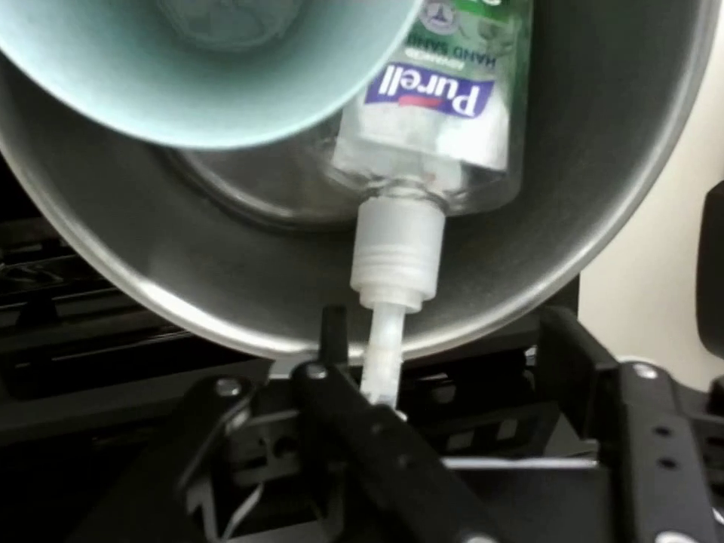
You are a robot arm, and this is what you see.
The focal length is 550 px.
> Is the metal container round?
Yes, it's round.
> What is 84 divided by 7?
12
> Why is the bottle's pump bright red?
It isn't; the pump is white.
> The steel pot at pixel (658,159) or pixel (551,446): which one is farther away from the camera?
Pixel (551,446).
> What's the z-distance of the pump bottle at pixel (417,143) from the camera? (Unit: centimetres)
17.5 cm.
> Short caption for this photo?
Sanitizer bottle and bowl in a metal pot
